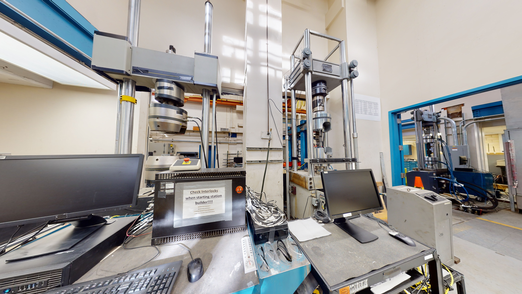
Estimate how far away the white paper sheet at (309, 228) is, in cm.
91.0
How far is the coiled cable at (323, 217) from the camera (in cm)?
107.9
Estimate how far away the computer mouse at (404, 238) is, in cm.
81.5
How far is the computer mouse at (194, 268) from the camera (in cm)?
49.3
